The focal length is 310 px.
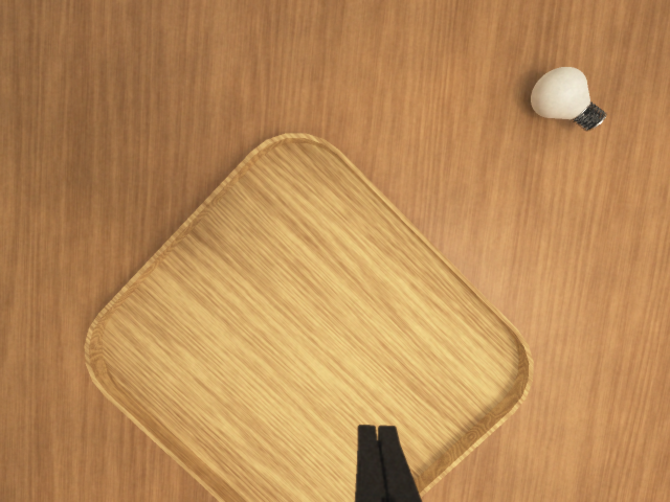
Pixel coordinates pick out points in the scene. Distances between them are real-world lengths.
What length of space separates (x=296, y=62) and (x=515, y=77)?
0.151m

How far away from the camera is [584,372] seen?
22.8cm

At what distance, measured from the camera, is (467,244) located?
0.730ft

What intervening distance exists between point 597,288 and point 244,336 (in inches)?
10.12

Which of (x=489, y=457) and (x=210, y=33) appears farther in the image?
(x=489, y=457)

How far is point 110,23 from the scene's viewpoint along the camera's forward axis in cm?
21.5

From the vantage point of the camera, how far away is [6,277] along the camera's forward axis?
23.0cm

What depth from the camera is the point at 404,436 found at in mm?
231

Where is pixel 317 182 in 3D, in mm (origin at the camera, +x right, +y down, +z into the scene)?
(-12, -48, 218)

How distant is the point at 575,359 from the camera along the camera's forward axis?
22.8cm

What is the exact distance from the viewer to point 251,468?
0.771 ft

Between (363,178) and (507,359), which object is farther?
(507,359)

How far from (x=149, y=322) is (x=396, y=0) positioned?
0.285 metres

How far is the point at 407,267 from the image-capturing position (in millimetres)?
221

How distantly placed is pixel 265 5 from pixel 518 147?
20.0 centimetres

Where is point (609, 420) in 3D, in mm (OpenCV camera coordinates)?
(204, 126, 231)
